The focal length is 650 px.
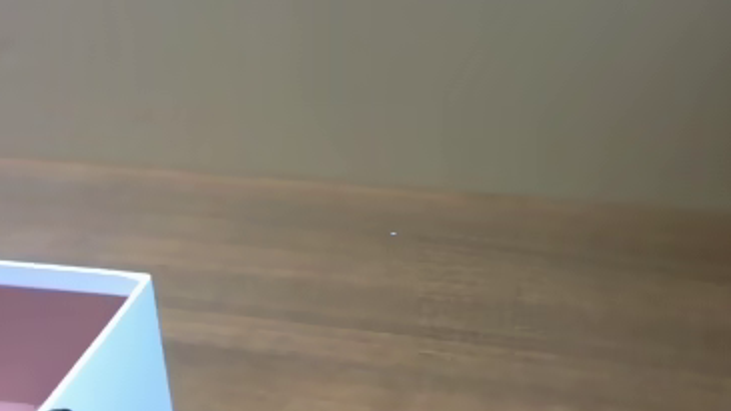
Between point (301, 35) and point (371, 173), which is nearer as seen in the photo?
point (301, 35)

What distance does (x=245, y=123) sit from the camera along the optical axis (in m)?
0.638

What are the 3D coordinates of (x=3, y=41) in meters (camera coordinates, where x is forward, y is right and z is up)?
(0.641, -0.343, 0.156)

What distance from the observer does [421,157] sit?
24.55 inches

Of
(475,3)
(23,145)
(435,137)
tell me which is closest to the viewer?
(475,3)

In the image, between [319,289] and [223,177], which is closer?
[319,289]

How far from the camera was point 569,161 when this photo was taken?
60.0cm

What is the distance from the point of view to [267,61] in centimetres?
60.6

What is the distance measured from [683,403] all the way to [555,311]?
106 mm

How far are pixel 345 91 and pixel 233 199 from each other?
14.3 cm

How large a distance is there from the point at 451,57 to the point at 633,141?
7.28 inches

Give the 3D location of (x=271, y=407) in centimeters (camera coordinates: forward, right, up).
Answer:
(36.5, -5.1, -11.2)

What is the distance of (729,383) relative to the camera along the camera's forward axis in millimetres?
382

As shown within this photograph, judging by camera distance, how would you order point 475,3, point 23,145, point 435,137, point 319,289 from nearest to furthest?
point 319,289 → point 475,3 → point 435,137 → point 23,145

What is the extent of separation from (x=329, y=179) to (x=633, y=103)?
29.5 centimetres

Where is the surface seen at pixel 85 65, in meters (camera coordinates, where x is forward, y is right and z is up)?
(0.639, -0.266, 0.134)

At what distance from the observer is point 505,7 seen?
548mm

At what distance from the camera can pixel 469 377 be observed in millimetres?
387

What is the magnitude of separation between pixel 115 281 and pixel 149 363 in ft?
0.140

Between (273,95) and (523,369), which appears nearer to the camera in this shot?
(523,369)

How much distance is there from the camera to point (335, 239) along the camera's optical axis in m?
0.539

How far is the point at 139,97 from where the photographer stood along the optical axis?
0.644 meters

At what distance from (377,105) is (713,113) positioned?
303mm
